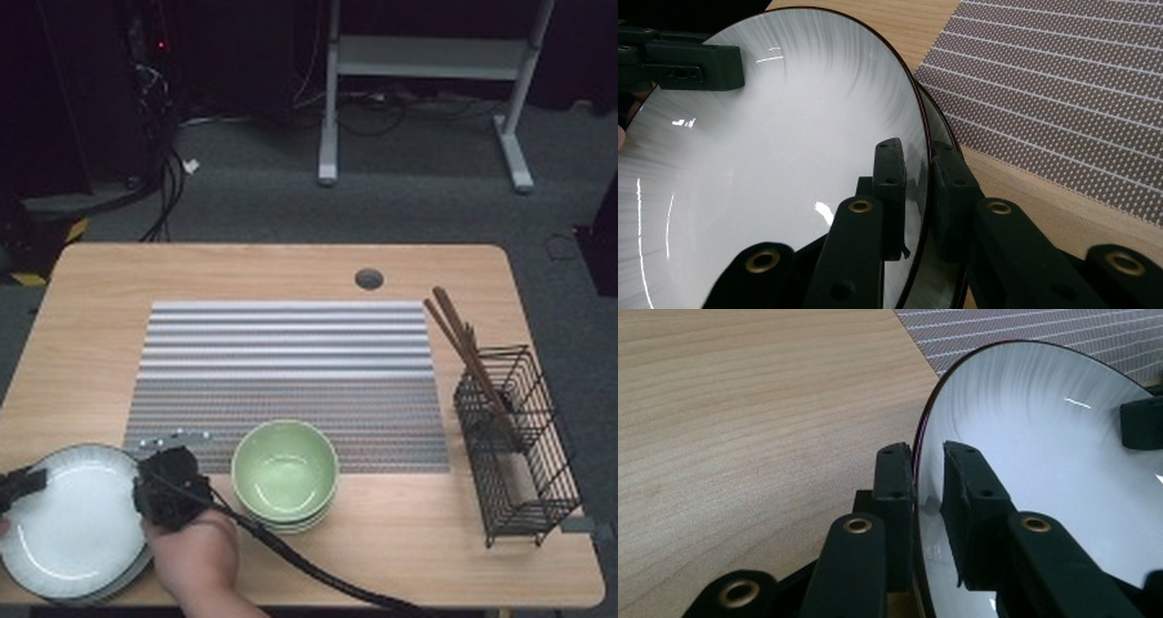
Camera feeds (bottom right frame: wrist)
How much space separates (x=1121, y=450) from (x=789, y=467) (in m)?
0.17

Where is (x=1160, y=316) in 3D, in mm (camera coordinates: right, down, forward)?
(283, -154, 349)

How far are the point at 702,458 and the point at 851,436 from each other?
65 millimetres

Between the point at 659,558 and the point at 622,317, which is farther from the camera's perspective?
the point at 622,317

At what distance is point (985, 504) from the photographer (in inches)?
2.94

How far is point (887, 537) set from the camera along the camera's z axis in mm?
78

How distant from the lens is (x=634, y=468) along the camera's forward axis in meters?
0.13

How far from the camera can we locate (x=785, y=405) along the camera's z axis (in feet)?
0.54

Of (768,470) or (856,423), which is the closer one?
(768,470)

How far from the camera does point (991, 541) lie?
76 mm

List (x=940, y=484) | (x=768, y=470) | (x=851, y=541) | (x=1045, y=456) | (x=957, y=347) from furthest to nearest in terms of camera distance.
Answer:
1. (x=957, y=347)
2. (x=1045, y=456)
3. (x=768, y=470)
4. (x=940, y=484)
5. (x=851, y=541)

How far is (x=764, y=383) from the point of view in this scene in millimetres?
166

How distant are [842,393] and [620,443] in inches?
3.78

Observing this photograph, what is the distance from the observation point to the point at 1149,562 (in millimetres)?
171

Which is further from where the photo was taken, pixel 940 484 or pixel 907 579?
pixel 940 484

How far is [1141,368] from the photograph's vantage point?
0.927ft

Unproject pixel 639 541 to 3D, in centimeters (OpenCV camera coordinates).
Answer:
(-8.7, 2.7, 11.9)

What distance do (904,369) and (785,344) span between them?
6.7cm

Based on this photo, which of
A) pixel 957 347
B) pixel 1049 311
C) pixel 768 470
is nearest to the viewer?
pixel 768 470

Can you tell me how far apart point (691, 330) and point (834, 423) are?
0.282ft

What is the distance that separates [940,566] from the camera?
97 millimetres

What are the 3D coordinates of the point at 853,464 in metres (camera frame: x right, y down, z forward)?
(-0.017, 0.000, 0.159)

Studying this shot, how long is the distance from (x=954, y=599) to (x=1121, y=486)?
0.13 m
